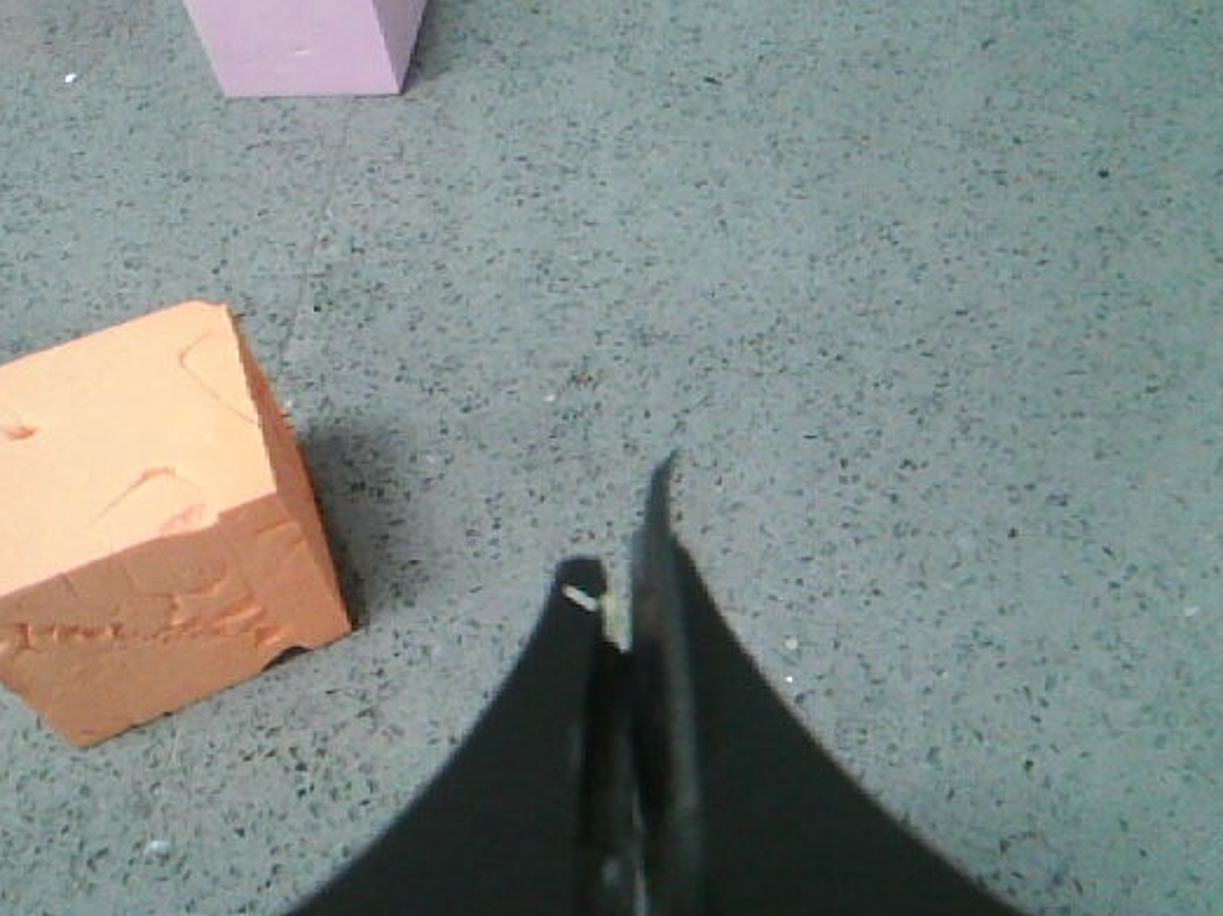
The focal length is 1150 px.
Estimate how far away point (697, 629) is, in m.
0.095
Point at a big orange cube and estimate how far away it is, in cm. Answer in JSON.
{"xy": [132, 558], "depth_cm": 21.8}
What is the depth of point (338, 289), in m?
0.340
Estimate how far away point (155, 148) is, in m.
0.393
